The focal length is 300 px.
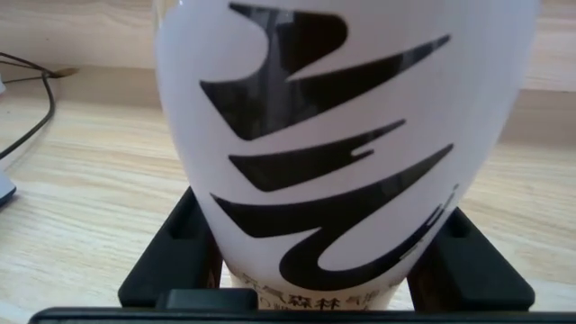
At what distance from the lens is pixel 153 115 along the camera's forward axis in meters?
0.364

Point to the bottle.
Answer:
(346, 135)

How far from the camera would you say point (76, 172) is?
27.9 cm

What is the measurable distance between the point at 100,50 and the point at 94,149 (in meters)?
0.276

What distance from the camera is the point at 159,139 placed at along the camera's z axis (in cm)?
32.0

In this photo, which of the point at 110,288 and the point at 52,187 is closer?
the point at 110,288

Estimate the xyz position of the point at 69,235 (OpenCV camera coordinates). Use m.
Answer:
(-0.162, 0.054, 0.217)

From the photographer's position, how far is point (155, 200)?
243 mm

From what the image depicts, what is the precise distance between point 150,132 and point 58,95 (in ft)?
0.709

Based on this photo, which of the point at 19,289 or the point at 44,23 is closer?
the point at 19,289

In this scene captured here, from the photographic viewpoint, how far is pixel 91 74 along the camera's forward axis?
488 mm

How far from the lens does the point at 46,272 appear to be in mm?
193

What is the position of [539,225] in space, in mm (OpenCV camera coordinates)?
(180, 45, 210)

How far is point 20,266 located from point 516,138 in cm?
42.8

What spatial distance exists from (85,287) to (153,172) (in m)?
0.114

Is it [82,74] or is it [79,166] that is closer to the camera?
[79,166]

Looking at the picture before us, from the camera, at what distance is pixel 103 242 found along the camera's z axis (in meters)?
0.211

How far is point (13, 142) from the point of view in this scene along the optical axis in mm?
324
